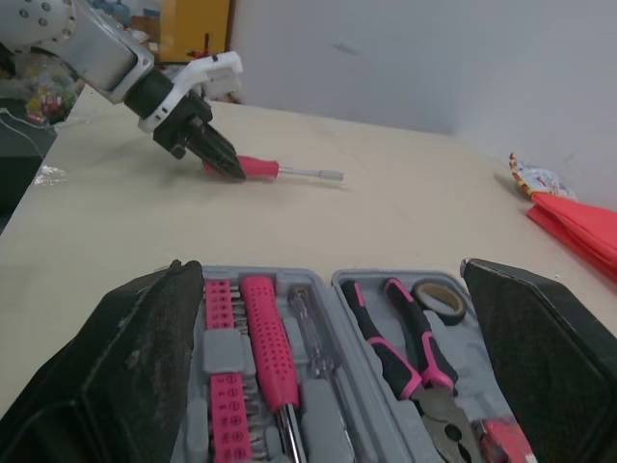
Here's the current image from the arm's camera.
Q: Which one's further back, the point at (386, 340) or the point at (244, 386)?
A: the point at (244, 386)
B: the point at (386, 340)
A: B
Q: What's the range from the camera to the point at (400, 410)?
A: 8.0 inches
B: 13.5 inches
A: A
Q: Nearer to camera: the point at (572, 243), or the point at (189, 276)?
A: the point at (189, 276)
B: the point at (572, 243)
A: A
